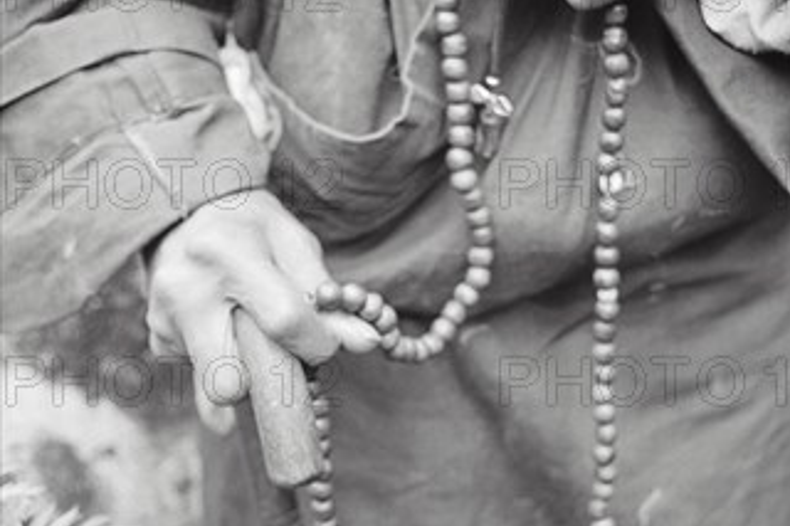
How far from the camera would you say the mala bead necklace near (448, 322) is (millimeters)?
I'd estimate 1005 millimeters.
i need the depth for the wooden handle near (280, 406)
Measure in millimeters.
The camera is 878 millimeters from the wooden handle near (280, 406).
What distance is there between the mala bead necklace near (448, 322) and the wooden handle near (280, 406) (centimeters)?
14.4 centimeters or so.
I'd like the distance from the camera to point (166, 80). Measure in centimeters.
The camera is 95.3 centimeters from point (166, 80).
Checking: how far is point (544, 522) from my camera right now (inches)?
Close to 43.3 inches.
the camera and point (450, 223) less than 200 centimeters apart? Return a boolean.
true
